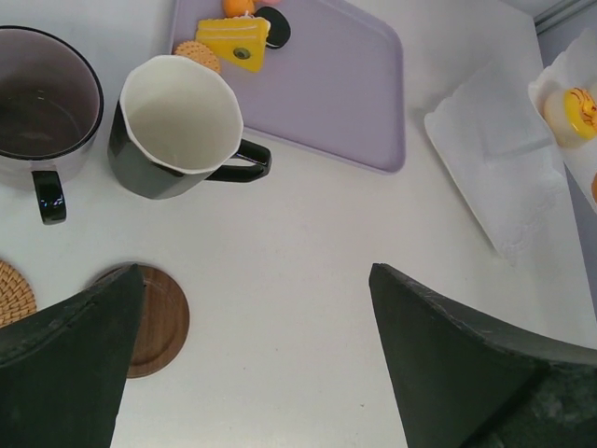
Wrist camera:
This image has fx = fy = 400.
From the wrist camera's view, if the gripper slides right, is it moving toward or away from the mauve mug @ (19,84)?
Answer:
away from
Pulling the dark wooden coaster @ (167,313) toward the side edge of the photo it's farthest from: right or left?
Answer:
right
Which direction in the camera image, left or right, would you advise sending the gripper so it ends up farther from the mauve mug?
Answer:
right
